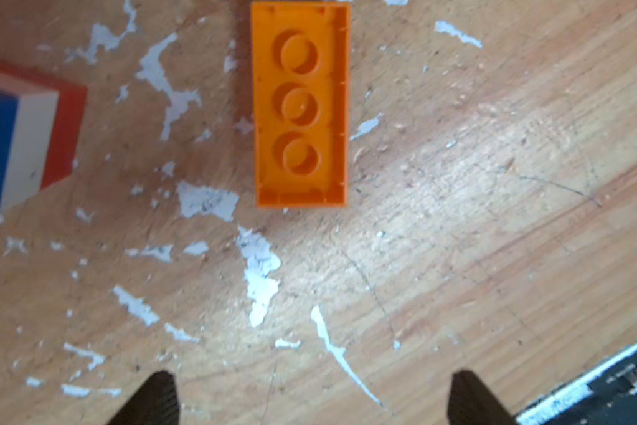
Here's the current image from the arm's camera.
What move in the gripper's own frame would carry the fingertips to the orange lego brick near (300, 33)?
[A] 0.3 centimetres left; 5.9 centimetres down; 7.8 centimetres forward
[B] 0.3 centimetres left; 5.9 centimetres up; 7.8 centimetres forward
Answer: B
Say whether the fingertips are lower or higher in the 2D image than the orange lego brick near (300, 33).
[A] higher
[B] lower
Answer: B
